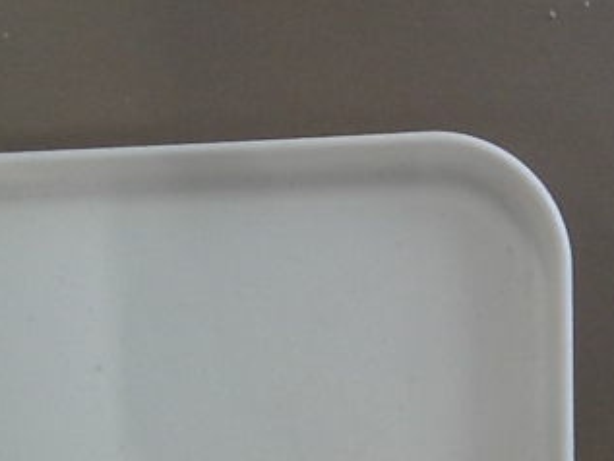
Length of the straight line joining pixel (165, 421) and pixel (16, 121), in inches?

3.9 in.

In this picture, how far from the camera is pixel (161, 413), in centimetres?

25.2 cm.

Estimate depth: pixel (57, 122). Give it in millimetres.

272 mm.

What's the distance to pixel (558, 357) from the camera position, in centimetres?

21.9 cm.

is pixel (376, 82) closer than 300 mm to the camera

Yes.

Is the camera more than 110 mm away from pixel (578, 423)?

Yes.

